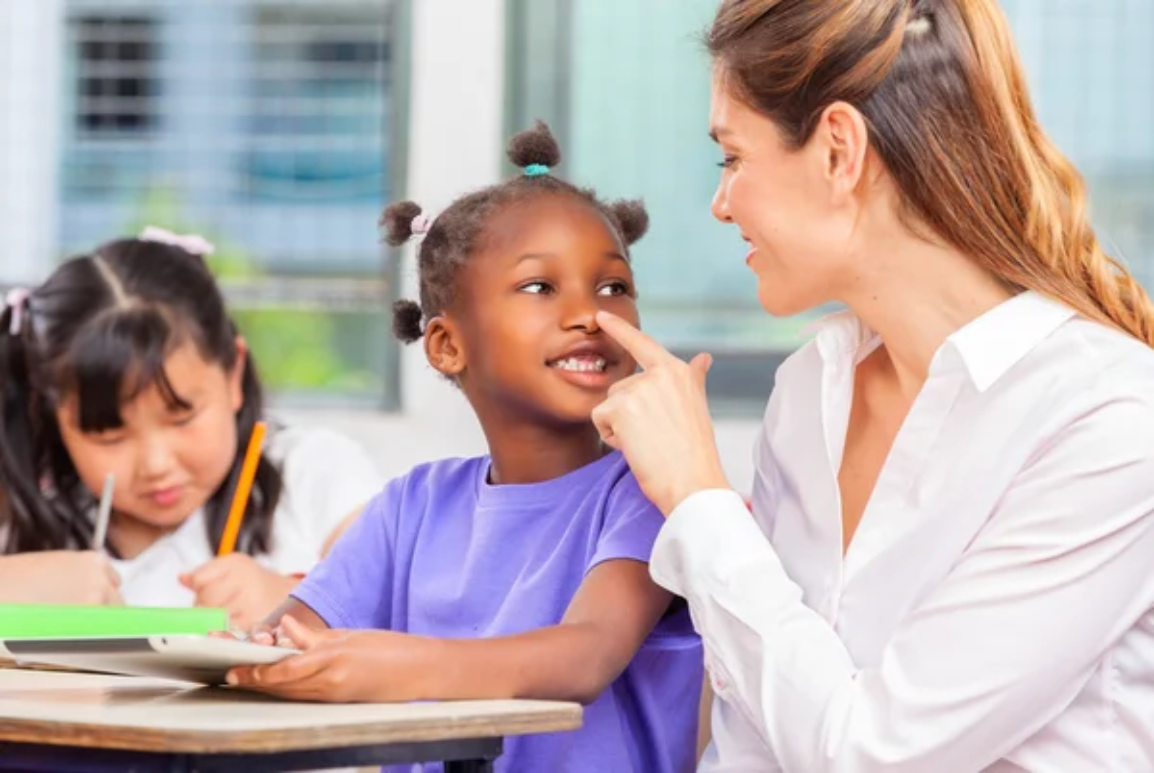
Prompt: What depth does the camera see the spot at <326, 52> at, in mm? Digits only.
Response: 2735

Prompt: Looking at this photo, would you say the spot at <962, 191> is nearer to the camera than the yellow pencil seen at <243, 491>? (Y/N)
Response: Y.

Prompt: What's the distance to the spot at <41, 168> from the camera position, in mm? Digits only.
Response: 2779

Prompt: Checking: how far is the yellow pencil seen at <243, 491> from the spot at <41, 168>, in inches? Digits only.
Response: 37.8

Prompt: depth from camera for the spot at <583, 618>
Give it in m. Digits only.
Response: 1.533

